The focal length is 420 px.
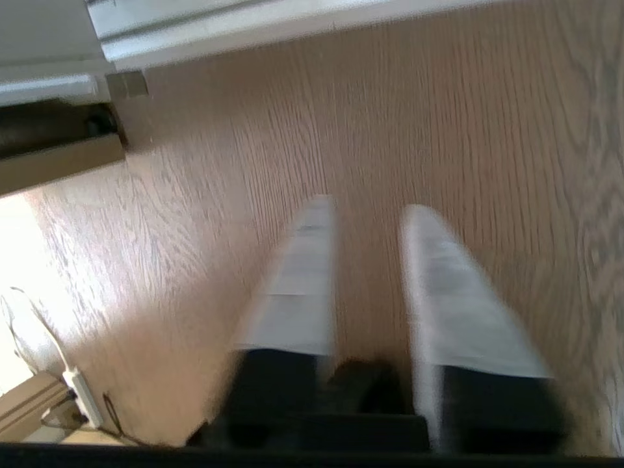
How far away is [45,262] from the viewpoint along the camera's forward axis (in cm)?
109.2

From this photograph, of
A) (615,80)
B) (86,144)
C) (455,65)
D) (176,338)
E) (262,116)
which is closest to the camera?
(615,80)

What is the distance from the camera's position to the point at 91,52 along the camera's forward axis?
52.3 cm

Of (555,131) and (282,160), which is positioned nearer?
(555,131)

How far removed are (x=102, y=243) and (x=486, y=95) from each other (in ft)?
2.630

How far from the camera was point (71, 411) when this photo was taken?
1423 mm

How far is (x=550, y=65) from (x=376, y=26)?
164mm

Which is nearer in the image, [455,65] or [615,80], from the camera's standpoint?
[615,80]

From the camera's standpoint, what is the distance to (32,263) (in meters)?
1.146

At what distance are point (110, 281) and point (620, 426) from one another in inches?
36.65

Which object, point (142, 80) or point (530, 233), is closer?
point (530, 233)

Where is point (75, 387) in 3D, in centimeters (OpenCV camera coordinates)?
(-72.7, 47.3, 130.3)

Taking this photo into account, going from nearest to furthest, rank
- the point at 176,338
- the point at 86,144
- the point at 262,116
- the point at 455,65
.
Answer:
the point at 455,65
the point at 262,116
the point at 86,144
the point at 176,338

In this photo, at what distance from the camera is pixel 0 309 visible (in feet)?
4.894

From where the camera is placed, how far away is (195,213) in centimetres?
68.0

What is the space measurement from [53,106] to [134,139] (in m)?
0.131

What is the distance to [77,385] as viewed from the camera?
4.270 ft

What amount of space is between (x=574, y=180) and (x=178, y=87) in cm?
50.3

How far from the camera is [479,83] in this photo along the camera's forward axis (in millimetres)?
374

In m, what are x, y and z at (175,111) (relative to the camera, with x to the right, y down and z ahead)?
(-0.197, -0.177, 0.611)

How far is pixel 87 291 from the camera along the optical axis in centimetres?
102.5

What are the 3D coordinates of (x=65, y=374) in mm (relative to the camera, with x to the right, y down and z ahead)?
(-777, 443, 1341)

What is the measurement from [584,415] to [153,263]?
2.369 feet
